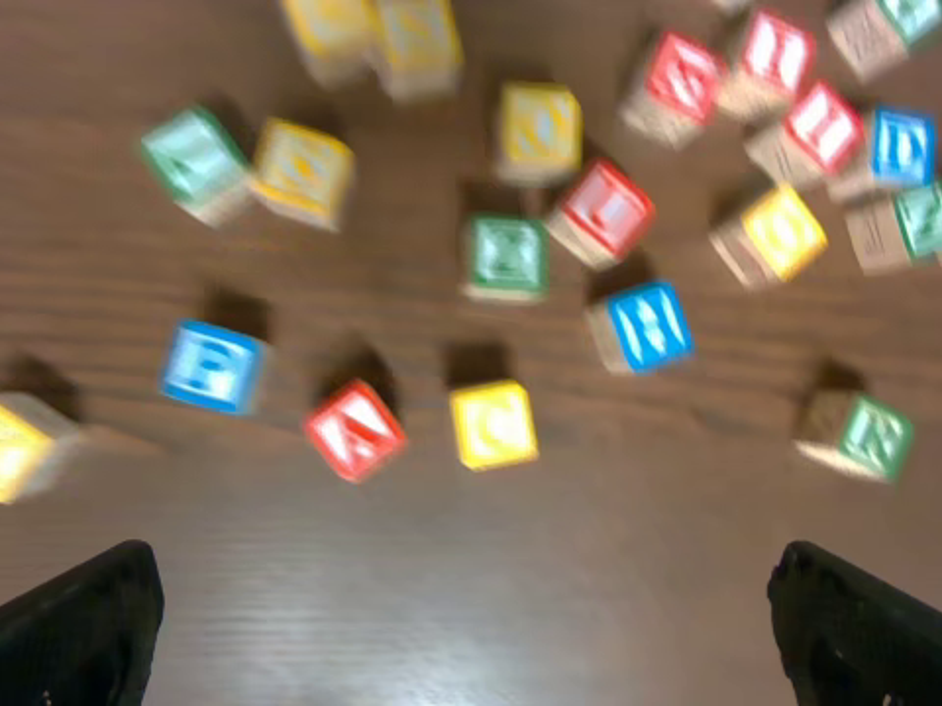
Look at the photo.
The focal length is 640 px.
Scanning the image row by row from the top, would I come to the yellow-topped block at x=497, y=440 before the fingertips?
Yes.

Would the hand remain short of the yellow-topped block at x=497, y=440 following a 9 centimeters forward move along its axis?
Yes.

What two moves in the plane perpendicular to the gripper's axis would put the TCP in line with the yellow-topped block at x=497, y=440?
Right: 1.6 centimeters / down: 7.4 centimeters.

